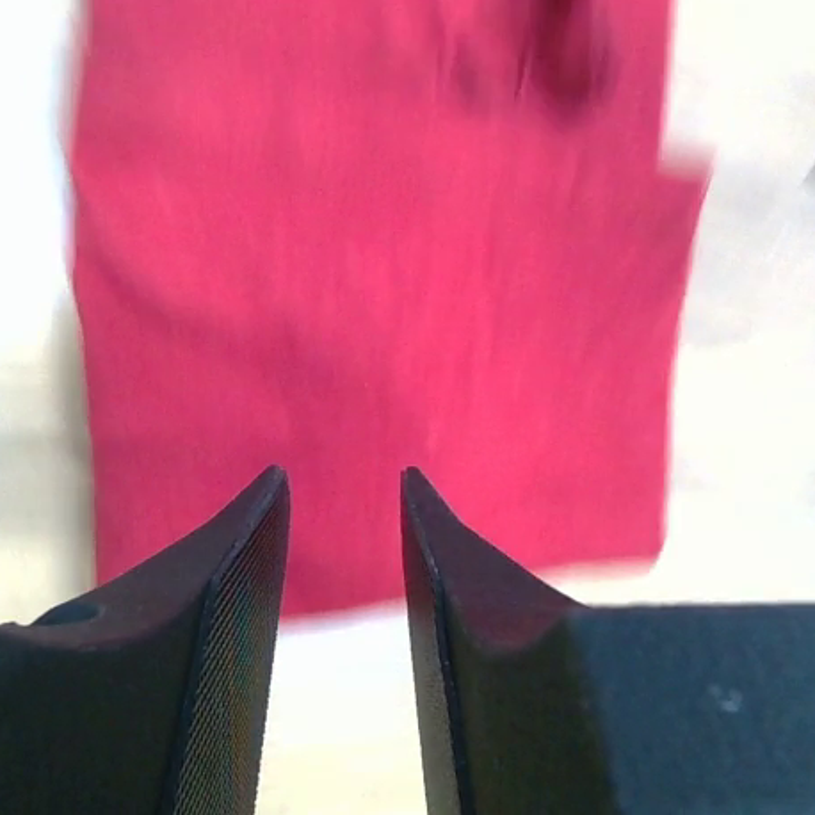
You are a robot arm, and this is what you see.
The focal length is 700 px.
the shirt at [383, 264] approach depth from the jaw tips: 12.1cm
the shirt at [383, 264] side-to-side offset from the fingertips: 1.1cm right
